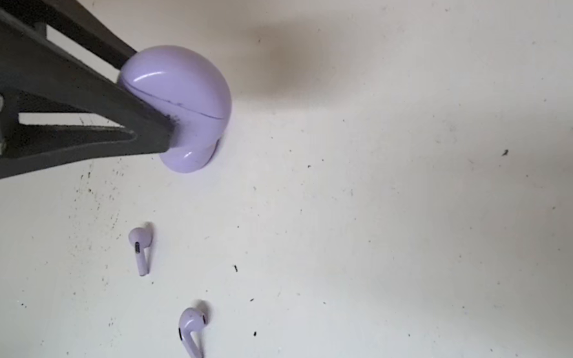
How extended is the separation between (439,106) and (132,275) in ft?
0.831

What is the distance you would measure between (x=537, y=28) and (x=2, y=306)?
1.629 feet

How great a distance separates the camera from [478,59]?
217mm

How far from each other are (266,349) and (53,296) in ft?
0.769

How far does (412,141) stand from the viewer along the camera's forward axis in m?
0.230

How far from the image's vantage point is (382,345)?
21.7 centimetres

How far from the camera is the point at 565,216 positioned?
0.178 metres

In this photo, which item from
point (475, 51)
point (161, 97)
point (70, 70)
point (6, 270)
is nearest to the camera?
point (70, 70)

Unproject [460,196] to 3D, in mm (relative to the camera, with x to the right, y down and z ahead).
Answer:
(88, 8, 208)

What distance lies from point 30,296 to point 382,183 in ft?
1.159

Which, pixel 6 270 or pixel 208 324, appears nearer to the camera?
pixel 208 324

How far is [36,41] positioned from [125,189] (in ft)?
0.685

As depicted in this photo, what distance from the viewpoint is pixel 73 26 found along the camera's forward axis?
0.647 ft

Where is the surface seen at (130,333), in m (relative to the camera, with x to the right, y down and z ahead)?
(-0.111, 0.107, 0.334)

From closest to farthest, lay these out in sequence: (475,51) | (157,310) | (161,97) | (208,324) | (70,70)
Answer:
1. (70,70)
2. (161,97)
3. (475,51)
4. (208,324)
5. (157,310)

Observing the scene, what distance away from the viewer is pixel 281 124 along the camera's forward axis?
11.30 inches

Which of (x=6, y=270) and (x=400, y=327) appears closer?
(x=400, y=327)

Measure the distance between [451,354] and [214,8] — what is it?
285 mm

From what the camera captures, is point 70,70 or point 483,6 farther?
point 483,6

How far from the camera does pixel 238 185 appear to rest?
11.78 inches

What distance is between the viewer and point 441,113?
0.223 meters

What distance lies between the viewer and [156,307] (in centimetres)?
32.3

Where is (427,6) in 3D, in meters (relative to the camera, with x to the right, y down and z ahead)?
(0.081, -0.091, 0.241)
